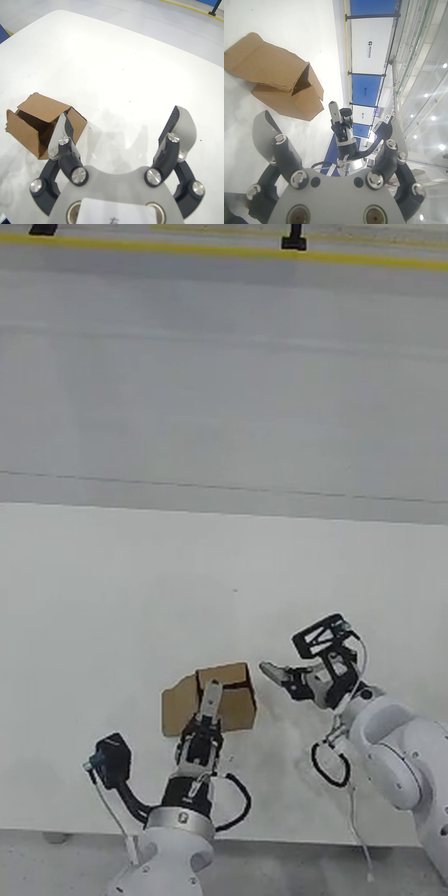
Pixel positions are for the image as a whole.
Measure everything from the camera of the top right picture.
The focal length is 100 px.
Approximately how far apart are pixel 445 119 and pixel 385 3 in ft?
16.696

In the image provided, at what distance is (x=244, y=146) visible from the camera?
17.0 centimetres

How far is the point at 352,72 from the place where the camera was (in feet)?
10.814

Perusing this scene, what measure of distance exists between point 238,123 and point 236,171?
0.082m

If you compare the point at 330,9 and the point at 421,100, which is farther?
the point at 421,100

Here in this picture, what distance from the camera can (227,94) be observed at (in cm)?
13.5

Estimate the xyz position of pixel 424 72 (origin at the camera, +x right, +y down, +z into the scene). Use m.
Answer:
(4.643, -2.051, 5.009)

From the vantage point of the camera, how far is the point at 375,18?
2.085 metres

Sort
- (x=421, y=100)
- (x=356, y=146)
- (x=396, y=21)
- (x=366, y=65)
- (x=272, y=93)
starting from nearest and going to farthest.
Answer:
(x=272, y=93)
(x=356, y=146)
(x=396, y=21)
(x=366, y=65)
(x=421, y=100)

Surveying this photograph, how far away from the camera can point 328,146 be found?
621 mm

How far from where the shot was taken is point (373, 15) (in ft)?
6.736

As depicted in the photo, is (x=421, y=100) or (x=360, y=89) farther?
(x=421, y=100)

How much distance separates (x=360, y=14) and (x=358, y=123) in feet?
13.819

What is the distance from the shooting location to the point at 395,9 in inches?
77.25

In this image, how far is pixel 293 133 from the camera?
0.292 metres

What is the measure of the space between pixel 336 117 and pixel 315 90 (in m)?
0.086

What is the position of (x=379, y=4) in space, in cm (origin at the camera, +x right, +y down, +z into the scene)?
(89.0, -221.1, 189.0)

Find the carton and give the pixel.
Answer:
(270,63)
